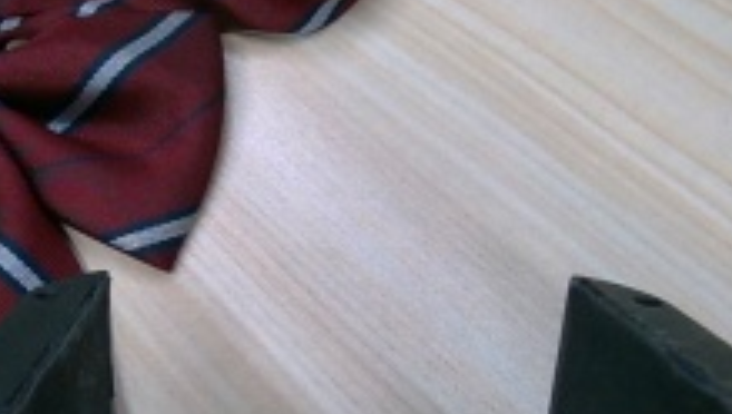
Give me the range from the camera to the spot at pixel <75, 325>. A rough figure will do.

3 in.

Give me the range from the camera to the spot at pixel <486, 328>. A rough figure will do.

6 in.

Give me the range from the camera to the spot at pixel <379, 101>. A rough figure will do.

6 in.

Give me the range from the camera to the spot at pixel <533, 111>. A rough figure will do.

7 in.

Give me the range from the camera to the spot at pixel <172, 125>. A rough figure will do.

6 in.

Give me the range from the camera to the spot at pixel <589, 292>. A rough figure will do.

4 in.

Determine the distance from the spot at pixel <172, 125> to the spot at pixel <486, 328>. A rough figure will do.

3 in.

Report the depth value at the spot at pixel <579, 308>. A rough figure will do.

4 in.

